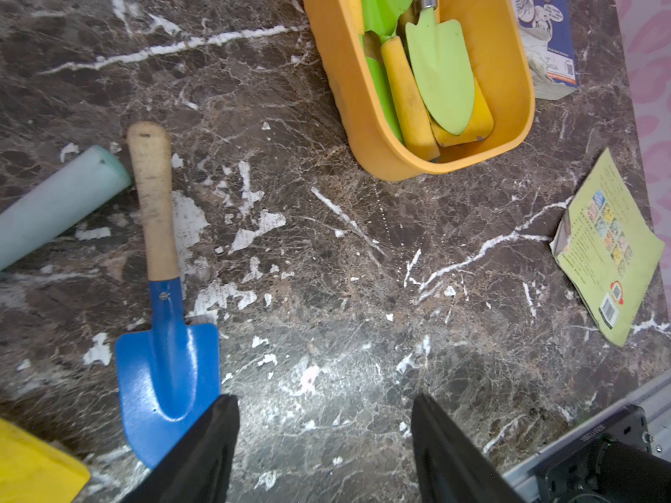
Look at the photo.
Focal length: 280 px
Sweeping across the image from its right edge, which of the pale-blue plastic handle or the blue shovel would the gripper draw level with first?
=> the blue shovel
Is the pixel column number of the blue shovel higher than that of the image's centre column?
=> no
Coming at the pale-blue plastic handle from the side opposite the gripper: is that from the right or left in the image?
=> left
